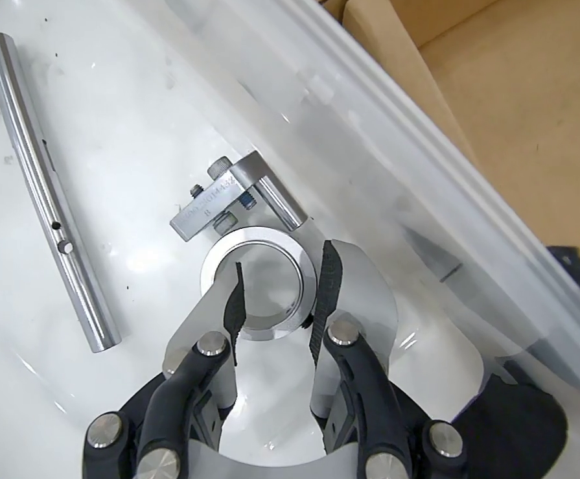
Question: The point at column 389, row 388 further away than the steel rod at column 47, row 185?
(A) No
(B) Yes
Answer: (A) No

Question: Compare the depth of the point at column 32, row 291 and the point at column 437, row 53; which is closer to the camera?
(A) the point at column 437, row 53
(B) the point at column 32, row 291
Answer: (A) the point at column 437, row 53

Question: For the log: distance between the point at column 61, row 352 and the steel rod at column 47, row 185?
(A) 13.8 cm
(B) 5.3 cm
(C) 3.3 cm
(D) 8.5 cm
Answer: (D) 8.5 cm

